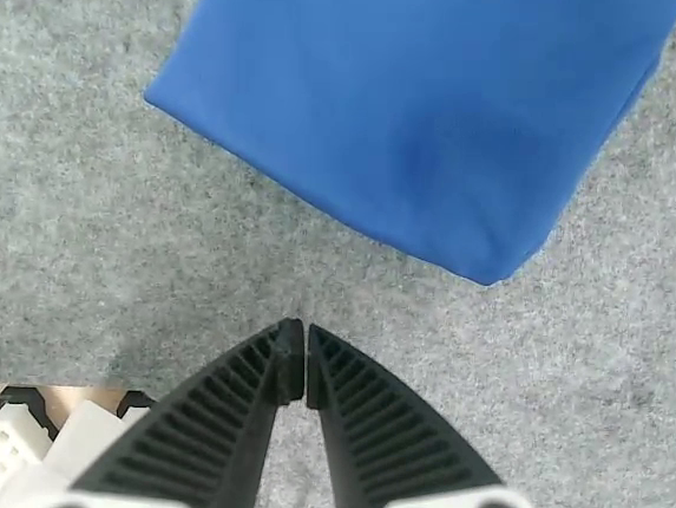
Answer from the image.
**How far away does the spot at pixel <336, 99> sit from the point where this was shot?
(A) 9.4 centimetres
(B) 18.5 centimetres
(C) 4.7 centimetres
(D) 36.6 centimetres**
(B)

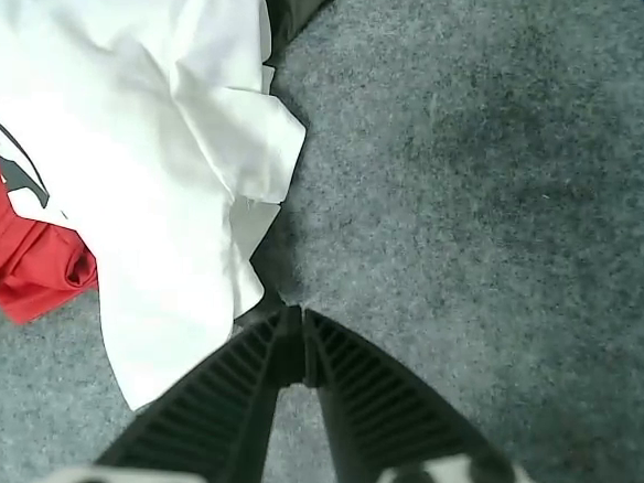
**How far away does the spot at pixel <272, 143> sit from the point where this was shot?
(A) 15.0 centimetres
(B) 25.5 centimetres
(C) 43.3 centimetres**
(B)

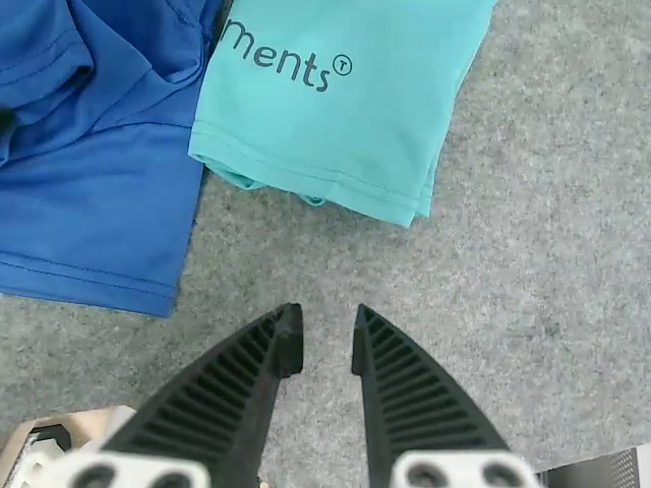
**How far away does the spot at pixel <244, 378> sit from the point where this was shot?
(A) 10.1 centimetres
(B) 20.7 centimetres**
(A)

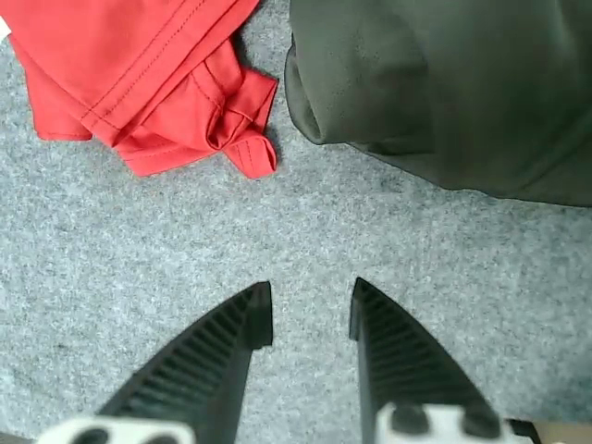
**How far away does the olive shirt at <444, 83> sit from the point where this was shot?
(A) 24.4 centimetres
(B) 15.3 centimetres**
(B)

